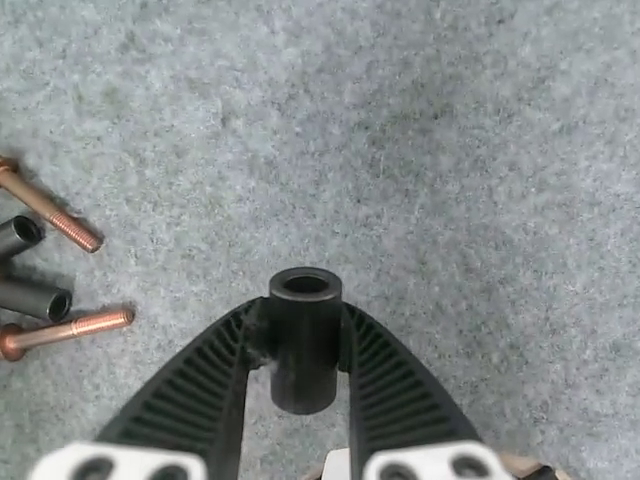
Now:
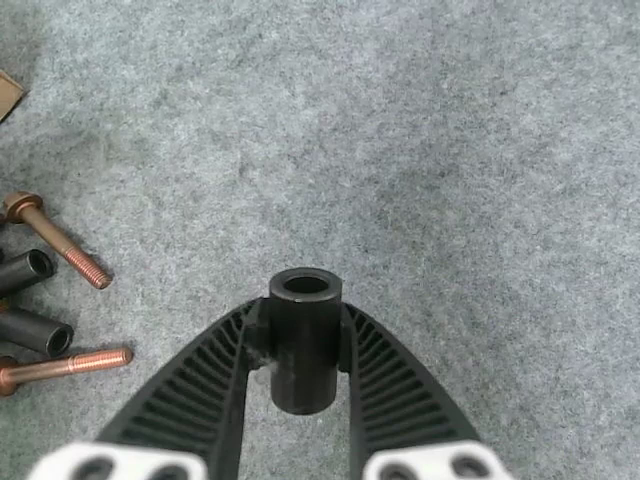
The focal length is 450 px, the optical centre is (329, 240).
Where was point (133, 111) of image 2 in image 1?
[99, 57]
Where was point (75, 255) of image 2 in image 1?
[61, 220]
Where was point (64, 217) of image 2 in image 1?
[43, 179]
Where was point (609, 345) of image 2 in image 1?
[598, 285]
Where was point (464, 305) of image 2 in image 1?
[458, 251]
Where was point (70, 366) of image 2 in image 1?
[74, 330]
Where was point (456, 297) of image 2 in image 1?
[450, 244]
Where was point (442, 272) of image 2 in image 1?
[436, 219]
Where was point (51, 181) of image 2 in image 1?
[23, 140]
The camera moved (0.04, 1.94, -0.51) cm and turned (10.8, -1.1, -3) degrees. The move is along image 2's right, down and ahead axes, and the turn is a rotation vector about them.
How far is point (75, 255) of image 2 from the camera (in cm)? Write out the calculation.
Match in image 1: (61, 220)
Lens distortion: small
With the camera's turn undone = (61, 220) rotated by (-10.8, 1.1, 3) degrees = (70, 291)
Parallax in y = 291 - 255 = 36 px
Pixels from centre = 291 - 240 = 51 px
Depth = (focal length * move down - pixels from centre * move ahead) / parallax = (450 * 1.94 - 51 * (-0.51)) / 36 = (873 - (-26.01)) / 36 = 899.01 / 36 = 25.0 cm
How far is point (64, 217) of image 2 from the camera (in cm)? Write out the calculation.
Match in image 1: (43, 179)
Lens distortion: small
With the camera's turn undone = (43, 179) rotated by (-10.8, 1.1, 3) degrees = (59, 250)
Parallax in y = 250 - 217 = 33 px
Pixels from centre = 250 - 240 = 10 px
Depth = (focal length * move down - pixels from centre * move ahead) / parallax = (450 * 1.94 - 10 * (-0.51)) / 33 = (873 - (-5.1)) / 33 = 878.1 / 33 = 26.6 cm
